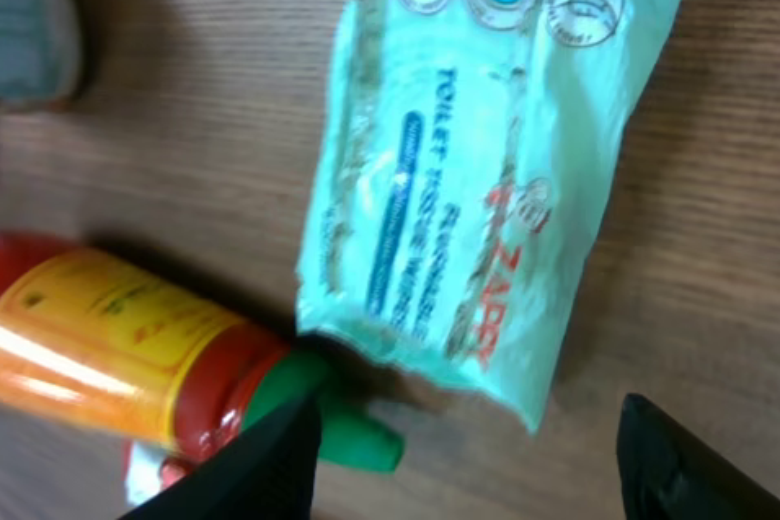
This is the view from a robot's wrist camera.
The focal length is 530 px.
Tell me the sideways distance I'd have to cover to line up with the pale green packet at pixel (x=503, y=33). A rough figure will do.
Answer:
7 mm to the right
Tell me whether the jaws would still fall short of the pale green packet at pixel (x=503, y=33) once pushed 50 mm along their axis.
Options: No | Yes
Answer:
No
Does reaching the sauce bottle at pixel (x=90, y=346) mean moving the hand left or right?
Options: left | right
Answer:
left
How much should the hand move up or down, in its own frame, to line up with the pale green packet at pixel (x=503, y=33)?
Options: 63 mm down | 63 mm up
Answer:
63 mm up
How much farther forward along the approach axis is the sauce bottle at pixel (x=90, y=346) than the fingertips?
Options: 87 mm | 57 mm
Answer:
57 mm
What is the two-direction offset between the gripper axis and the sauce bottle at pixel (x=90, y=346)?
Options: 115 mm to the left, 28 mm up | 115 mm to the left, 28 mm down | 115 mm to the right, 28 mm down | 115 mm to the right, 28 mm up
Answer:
115 mm to the left, 28 mm down
